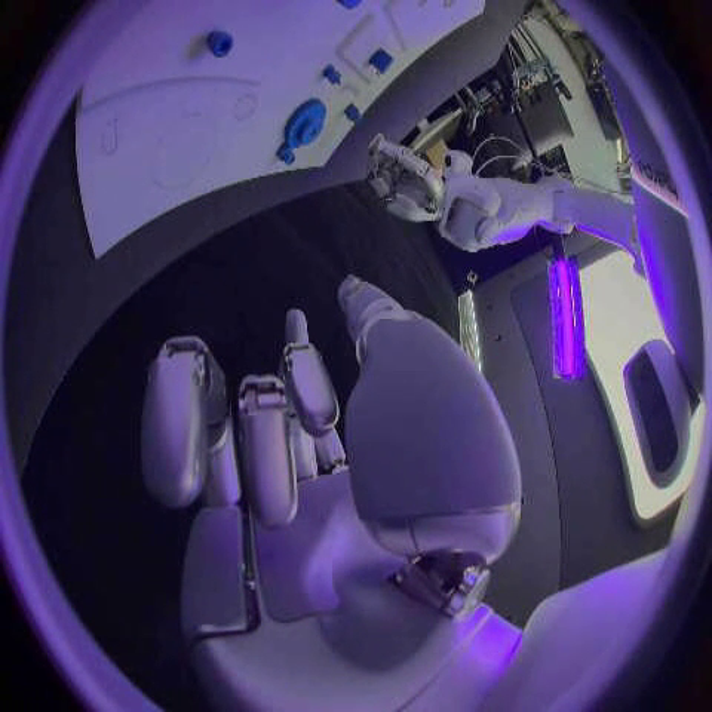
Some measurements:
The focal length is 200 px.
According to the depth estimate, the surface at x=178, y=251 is 200 millimeters from the camera.
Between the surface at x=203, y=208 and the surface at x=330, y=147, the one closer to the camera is the surface at x=203, y=208.
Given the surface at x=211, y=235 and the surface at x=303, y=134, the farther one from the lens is the surface at x=211, y=235.
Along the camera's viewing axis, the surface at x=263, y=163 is 204 millimeters out.
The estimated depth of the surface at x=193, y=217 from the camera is 184 millimeters.
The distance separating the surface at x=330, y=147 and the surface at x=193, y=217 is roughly 256 millimeters.
